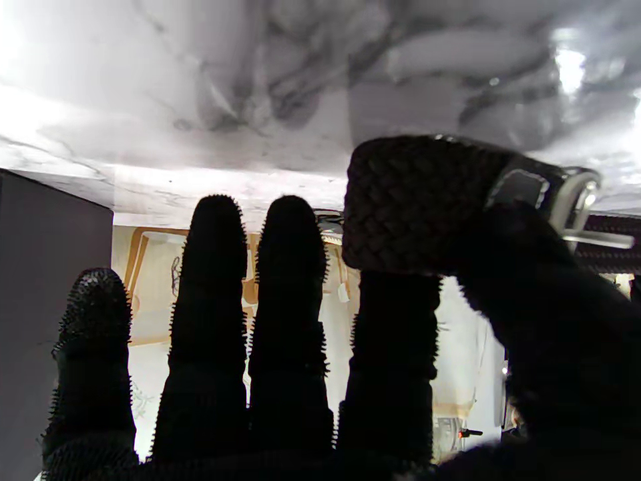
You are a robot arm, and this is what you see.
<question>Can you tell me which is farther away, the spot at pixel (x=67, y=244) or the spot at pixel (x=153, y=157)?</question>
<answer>spot at pixel (x=67, y=244)</answer>
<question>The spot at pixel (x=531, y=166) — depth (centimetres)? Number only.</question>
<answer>10.7</answer>
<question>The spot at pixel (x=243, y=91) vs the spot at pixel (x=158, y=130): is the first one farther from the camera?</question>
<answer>No.</answer>
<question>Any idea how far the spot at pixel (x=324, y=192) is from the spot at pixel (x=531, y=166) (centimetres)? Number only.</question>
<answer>8.7</answer>
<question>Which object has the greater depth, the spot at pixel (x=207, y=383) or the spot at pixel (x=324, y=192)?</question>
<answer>spot at pixel (x=324, y=192)</answer>
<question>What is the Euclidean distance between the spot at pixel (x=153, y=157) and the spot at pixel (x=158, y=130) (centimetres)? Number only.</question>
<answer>3.0</answer>
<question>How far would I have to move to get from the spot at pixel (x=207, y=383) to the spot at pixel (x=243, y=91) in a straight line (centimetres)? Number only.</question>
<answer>6.5</answer>
